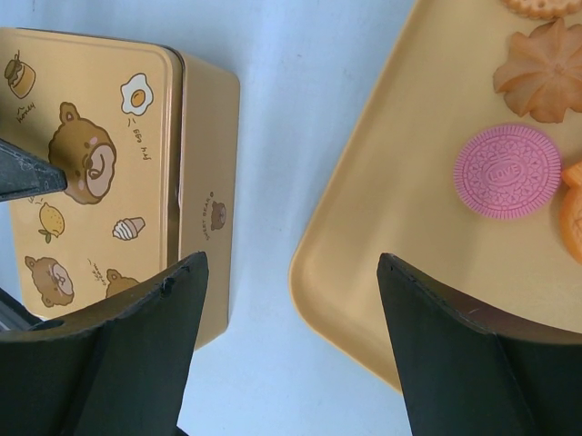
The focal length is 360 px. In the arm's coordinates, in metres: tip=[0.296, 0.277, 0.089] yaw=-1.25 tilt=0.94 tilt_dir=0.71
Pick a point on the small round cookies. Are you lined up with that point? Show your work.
Small round cookies: at (506, 171)
Going straight down, the gripper lands at: (348, 244)
Error right in the image ≈ 0.081 m
Error up in the image ≈ 0.038 m
Image right, in the arm's axes = (cos(yaw), sin(yaw)) = (cos(-1.25), sin(-1.25)) = (0.315, -0.949)
Image up, in the arm's axes = (-sin(yaw), cos(yaw)) = (0.949, 0.315)
Move = error right · image right + error up · image up = 0.081 · (0.315, -0.949) + 0.038 · (0.949, 0.315) = (0.062, -0.065) m
New position = tip + move = (0.296, 0.277) + (0.062, -0.065) = (0.358, 0.212) m
Distance to move = √(0.062² + (-0.065)²) = 0.090 m
Lined up (within 0.02 m)? 0.090 ≥ 0.02, so no
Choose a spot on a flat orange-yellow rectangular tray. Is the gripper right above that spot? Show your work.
Flat orange-yellow rectangular tray: at (382, 209)
Going straight down, the gripper lands at: (348, 244)
Error right in the image ≈ 0.021 m
Error up in the image ≈ 0.021 m
Image right, in the arm's axes = (cos(yaw), sin(yaw)) = (cos(-1.25), sin(-1.25)) = (0.315, -0.949)
Image up, in the arm's axes = (-sin(yaw), cos(yaw)) = (0.949, 0.315)
Move = error right · image right + error up · image up = 0.021 · (0.315, -0.949) + 0.021 · (0.949, 0.315) = (0.027, -0.013) m
New position = tip + move = (0.296, 0.277) + (0.027, -0.013) = (0.323, 0.264) m
Distance to move = √(0.027² + (-0.013)²) = 0.030 m
Lined up (within 0.02 m)? 0.030 ≥ 0.02, so no
